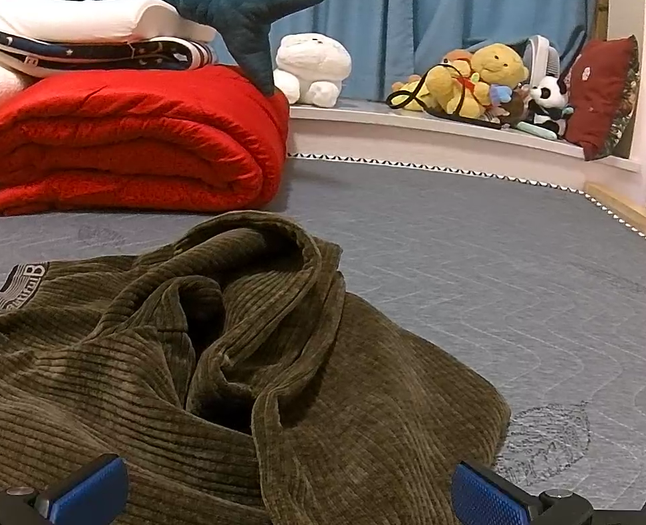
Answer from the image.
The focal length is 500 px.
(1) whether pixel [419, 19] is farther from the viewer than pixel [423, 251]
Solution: yes
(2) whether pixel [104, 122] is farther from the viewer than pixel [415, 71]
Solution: no
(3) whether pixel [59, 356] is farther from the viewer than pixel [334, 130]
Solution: no
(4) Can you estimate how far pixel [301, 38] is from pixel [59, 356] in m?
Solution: 1.22 m
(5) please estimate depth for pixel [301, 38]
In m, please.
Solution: 1.33 m
